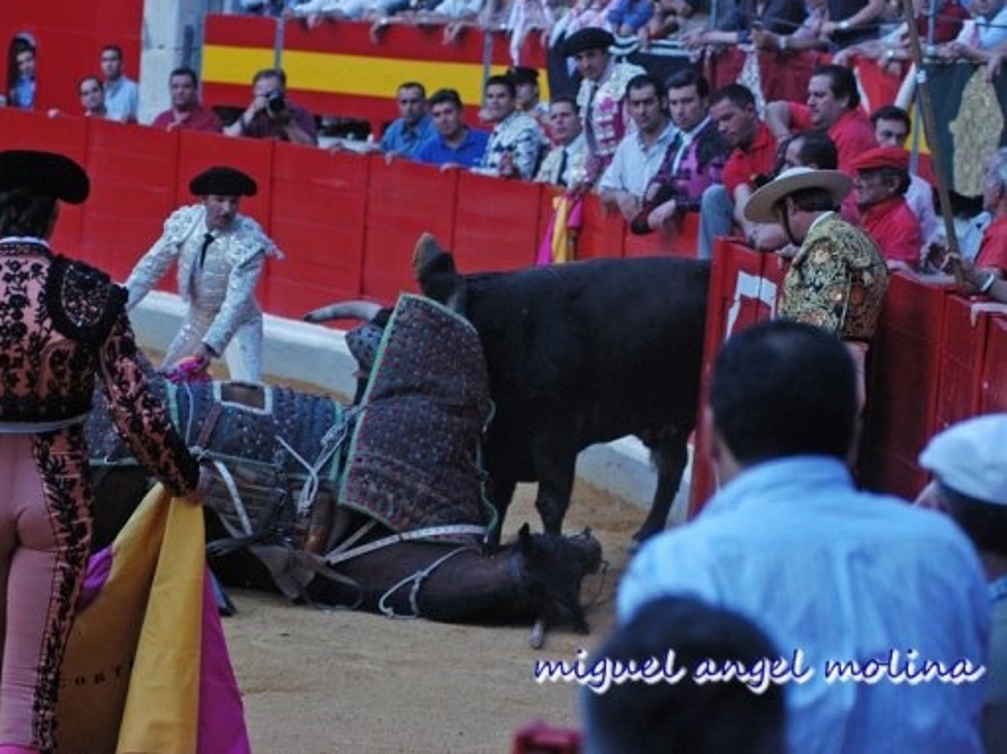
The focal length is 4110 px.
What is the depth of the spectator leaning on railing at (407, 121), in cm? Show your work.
Endpoints: (419, 82), (392, 157)
Real size ~ 41.8 cm
Size in pixels = sqrt((419 - 392)**2 + (157 - 82)**2) = 80 px
Distance = focal length * real size / size in pixels = 4110 * 41.8 / 80 = 2147.5 cm
